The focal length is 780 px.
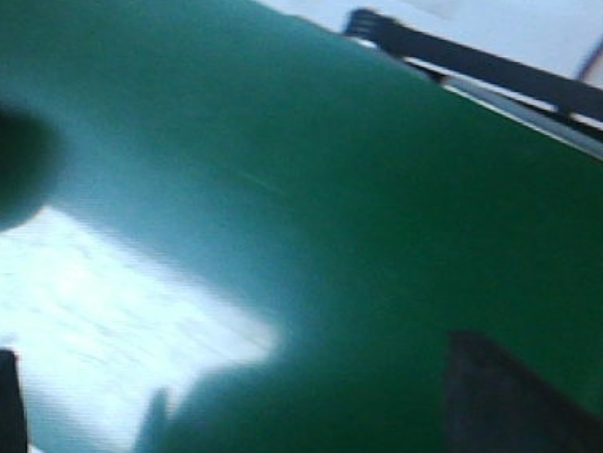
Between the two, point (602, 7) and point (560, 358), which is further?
point (602, 7)

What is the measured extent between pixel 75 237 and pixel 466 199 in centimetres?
11.3

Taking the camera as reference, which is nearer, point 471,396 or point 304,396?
point 471,396

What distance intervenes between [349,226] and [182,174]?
0.051 meters

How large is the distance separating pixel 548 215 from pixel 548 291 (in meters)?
0.021

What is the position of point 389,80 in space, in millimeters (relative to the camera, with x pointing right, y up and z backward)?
(26, 44, -235)

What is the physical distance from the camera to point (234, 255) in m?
0.224

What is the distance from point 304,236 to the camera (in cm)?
22.6

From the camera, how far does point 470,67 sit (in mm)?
252

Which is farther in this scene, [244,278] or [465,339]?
[244,278]

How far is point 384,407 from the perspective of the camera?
0.715 feet

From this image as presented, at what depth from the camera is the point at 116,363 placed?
0.710 ft

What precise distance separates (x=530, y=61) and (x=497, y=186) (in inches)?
4.11

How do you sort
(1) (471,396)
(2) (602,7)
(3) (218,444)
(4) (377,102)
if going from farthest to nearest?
(2) (602,7)
(4) (377,102)
(3) (218,444)
(1) (471,396)

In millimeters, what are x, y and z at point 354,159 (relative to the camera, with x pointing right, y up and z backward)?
(15, 20, -230)

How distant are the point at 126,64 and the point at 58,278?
68mm

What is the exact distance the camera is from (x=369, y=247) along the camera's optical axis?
8.90 inches

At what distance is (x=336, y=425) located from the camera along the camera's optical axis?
0.710 ft

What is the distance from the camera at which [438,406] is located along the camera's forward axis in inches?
8.62

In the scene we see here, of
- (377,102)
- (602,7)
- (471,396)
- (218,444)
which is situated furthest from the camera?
(602,7)

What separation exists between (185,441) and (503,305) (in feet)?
0.311

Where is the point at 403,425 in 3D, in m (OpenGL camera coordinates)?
(0.027, -0.053, -0.218)

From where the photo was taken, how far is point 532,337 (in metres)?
0.223
